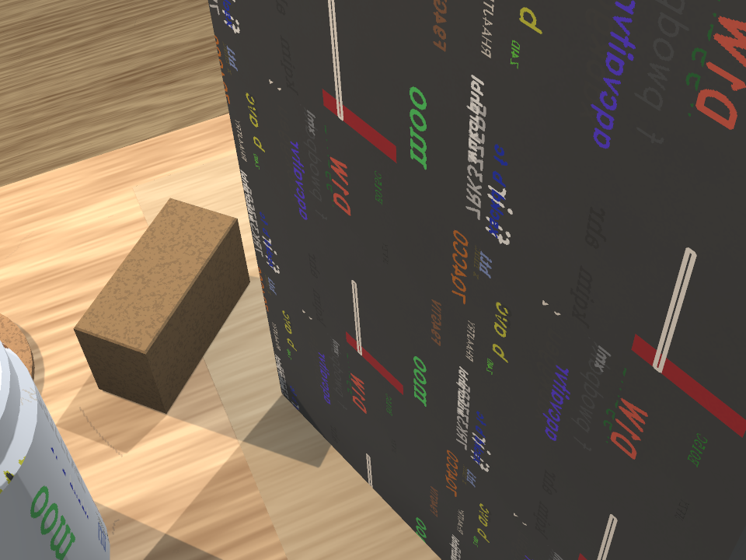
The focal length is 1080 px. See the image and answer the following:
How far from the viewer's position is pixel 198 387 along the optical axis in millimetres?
482

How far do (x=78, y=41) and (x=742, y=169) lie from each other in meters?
2.125

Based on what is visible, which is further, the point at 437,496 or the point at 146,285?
the point at 146,285

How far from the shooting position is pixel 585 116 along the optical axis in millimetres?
208

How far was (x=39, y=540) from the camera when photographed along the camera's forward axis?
0.359 m

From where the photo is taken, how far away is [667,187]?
0.200 m

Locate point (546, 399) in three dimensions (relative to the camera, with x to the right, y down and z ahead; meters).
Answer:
(0.045, 0.031, 0.283)

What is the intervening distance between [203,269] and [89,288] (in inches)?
3.33

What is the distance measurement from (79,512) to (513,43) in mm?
255

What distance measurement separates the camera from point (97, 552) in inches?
16.08

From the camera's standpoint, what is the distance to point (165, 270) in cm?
46.4

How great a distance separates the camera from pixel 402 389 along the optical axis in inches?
14.18

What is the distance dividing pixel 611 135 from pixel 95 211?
0.396 meters

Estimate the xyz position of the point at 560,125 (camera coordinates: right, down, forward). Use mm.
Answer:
(37, -31, 215)

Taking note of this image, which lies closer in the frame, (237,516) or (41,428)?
(41,428)

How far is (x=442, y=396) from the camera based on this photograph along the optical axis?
1.103ft

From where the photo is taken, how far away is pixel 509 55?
21.6 cm

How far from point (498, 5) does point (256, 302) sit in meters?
0.318

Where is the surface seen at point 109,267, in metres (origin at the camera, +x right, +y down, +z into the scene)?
(-0.129, -0.006, 0.529)

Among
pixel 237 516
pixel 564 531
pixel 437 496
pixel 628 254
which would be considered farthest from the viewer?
pixel 237 516

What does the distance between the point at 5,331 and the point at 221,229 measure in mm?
115

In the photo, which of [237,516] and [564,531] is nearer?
[564,531]

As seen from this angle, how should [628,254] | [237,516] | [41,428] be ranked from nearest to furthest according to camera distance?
[628,254], [41,428], [237,516]
